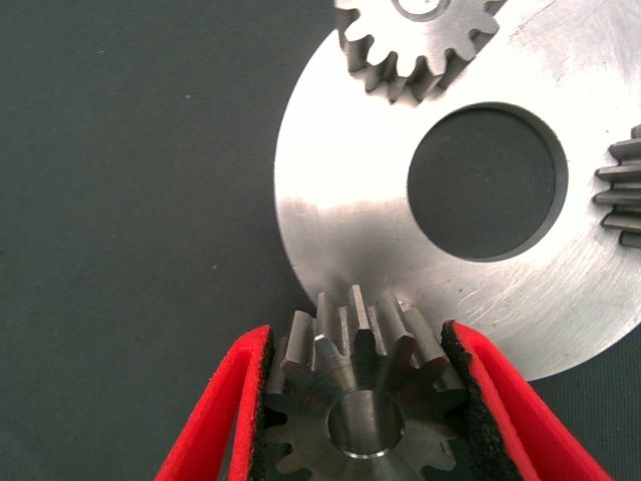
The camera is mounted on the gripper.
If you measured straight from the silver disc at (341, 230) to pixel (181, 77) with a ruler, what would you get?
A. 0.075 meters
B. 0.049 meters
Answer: A.
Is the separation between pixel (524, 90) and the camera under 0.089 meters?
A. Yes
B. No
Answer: B.
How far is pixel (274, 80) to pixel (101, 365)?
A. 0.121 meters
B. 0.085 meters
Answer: A.
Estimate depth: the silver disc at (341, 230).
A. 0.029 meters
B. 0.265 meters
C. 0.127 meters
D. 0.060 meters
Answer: C.
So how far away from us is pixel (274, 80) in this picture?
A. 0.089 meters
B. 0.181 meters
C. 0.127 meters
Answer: C.
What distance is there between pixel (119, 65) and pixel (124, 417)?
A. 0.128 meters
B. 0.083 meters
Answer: A.
